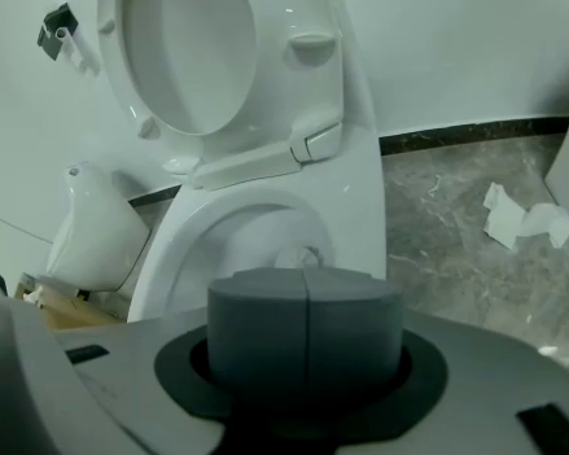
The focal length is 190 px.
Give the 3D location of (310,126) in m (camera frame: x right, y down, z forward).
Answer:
(0.029, -0.118, 0.207)

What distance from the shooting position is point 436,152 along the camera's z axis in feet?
1.838

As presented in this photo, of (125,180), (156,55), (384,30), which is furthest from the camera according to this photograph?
(125,180)

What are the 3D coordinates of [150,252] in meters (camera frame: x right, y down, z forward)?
(-0.231, 0.048, 0.314)

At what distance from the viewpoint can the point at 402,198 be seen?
0.557 m

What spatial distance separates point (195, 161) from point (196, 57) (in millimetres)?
161

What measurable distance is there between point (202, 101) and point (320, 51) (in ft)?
0.649

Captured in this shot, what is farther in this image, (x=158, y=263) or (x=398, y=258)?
(x=398, y=258)

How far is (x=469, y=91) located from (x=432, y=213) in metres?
0.423

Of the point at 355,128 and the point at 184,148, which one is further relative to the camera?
the point at 184,148

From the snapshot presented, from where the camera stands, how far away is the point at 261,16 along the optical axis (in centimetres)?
12.1

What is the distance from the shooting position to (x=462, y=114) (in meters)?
0.433

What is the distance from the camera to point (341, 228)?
190mm

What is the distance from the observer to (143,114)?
9.60 inches

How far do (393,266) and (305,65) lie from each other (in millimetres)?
514

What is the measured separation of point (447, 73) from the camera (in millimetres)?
339

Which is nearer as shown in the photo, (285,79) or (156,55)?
(285,79)

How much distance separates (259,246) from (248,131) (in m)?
0.245

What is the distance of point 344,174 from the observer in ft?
0.720

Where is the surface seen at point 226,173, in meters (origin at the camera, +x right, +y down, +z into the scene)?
(-0.088, -0.079, 0.279)

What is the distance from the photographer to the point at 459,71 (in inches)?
12.66

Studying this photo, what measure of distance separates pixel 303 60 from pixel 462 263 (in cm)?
57.7

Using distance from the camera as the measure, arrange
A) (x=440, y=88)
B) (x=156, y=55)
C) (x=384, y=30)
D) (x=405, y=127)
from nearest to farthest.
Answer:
(x=156, y=55), (x=384, y=30), (x=440, y=88), (x=405, y=127)
